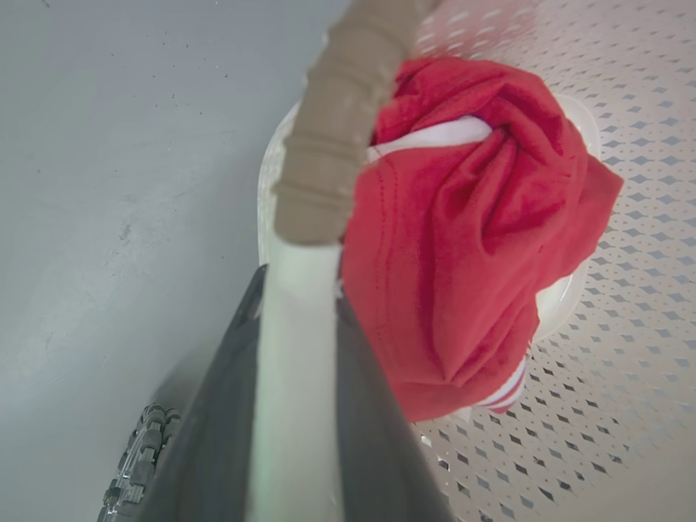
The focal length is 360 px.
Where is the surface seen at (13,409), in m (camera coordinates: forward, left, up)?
(0.391, 0.419, -0.189)

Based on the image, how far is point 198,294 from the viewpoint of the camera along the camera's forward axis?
17.67 inches

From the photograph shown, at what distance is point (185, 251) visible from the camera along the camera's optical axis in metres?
0.432

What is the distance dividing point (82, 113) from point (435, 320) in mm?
450

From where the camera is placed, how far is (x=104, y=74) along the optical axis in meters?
0.371

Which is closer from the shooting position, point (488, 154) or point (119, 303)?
point (488, 154)

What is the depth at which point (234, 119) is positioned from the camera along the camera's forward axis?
1.362ft

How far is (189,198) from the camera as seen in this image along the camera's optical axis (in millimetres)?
420

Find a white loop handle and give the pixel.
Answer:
(295,378)

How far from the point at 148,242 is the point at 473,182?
39.5 cm

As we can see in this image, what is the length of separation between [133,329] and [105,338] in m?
0.036

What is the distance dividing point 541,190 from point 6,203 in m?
0.516

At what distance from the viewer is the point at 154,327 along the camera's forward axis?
0.436m

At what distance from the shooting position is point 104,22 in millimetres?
364

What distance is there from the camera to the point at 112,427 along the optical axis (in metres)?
0.435

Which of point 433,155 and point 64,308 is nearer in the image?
point 433,155

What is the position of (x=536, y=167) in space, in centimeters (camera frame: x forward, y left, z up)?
(15.6, -7.9, 3.9)
